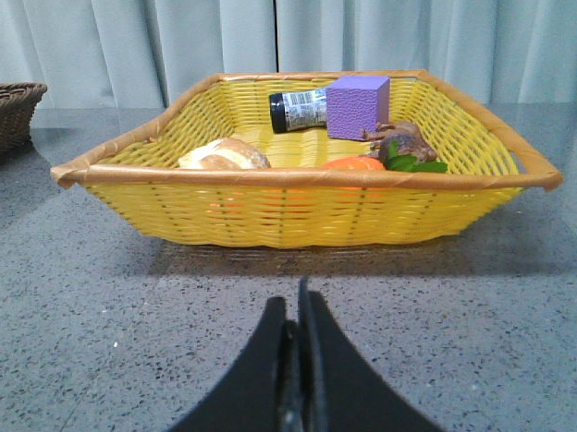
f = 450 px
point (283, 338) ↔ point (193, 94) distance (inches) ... 18.8
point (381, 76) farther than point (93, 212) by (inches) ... 5.7
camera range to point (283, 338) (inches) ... 3.6
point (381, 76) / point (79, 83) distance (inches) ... 20.3
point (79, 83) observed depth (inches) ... 30.2
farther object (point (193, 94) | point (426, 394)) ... point (193, 94)
